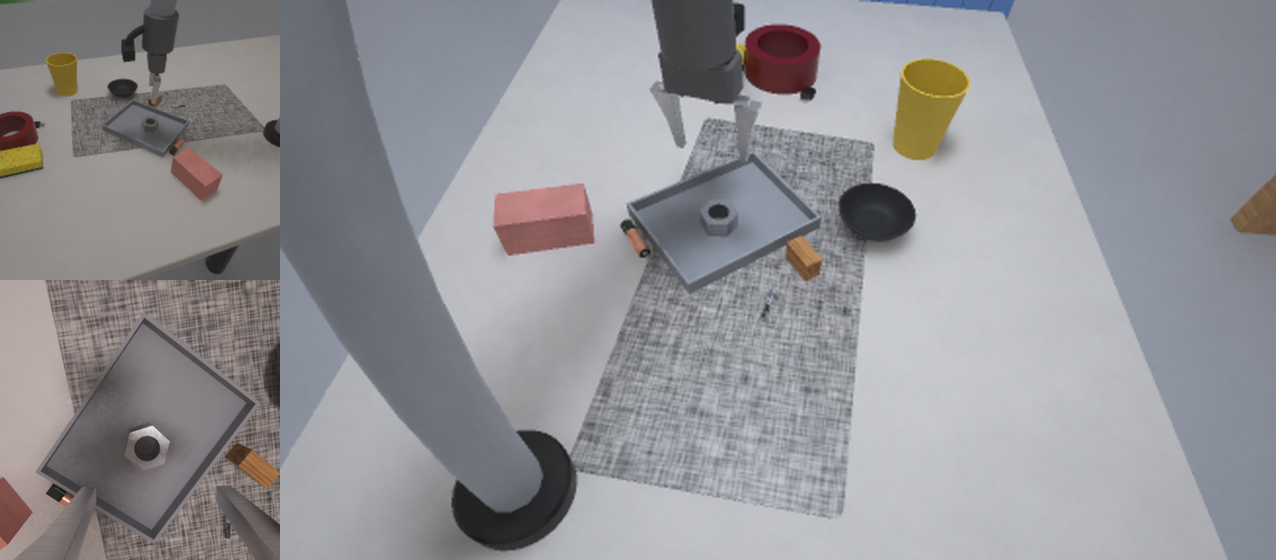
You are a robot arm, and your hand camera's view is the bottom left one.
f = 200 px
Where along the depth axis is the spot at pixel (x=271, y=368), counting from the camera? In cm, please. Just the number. 20.9
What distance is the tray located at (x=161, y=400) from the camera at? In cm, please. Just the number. 20.2
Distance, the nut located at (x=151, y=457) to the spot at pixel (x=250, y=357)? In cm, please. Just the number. 14.4
